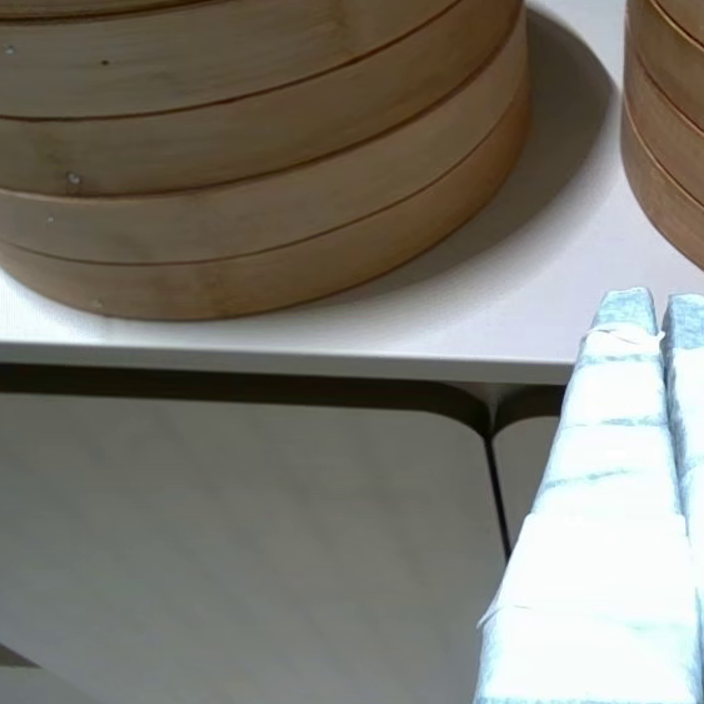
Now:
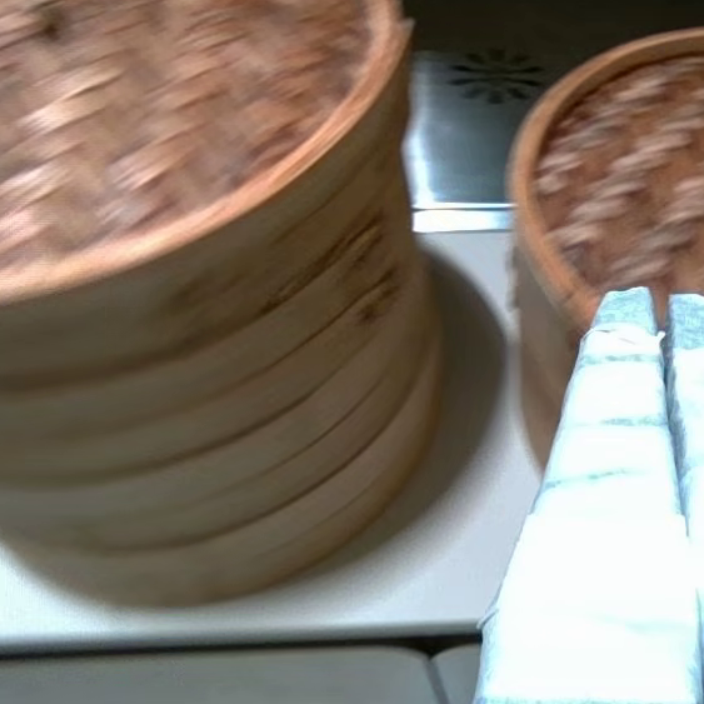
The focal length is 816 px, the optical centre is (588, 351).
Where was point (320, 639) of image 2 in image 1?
[355, 378]
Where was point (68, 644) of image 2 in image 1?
[45, 355]
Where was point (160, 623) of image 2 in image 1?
[160, 338]
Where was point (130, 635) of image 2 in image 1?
[123, 349]
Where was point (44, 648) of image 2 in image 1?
[21, 358]
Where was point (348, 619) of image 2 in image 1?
[391, 350]
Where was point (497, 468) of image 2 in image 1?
[594, 206]
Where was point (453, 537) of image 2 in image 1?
[534, 273]
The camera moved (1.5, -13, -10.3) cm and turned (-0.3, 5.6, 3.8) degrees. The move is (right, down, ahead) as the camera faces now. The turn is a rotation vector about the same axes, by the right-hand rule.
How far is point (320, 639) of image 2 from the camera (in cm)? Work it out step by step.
Same point in image 1: (355, 378)
Lens distortion: small
Corrected for the turn = (355, 378) rotated by (0.3, -5.6, -3.8) degrees = (268, 393)
Parallax in y = 393 − 639 = -246 px
Pixels from centre = 393 − 351 = 42 px
Depth = (focal length × move down − pixels from centre × move ahead) ÷ parallax = (816 × (-13) − 42 × (-10.3)) ÷ (-246) = (-10608 − (-432.6)) ÷ (-246) = -10175.4 ÷ (-246) = 41.4 cm
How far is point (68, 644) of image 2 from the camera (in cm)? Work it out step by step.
Same point in image 1: (45, 355)
Lens distortion: small
Corrected for the turn = (45, 355) rotated by (0.3, -5.6, -3.8) degrees = (-77, 392)
Parallax in y = 392 − 644 = -252 px
Pixels from centre = 392 − 351 = 41 px
Depth = (focal length × move down − pixels from centre × move ahead) ÷ parallax = (816 × (-13) − 41 × (-10.3)) ÷ (-252) = (-10608 − (-422.3)) ÷ (-252) = -10185.7 ÷ (-252) = 40.4 cm
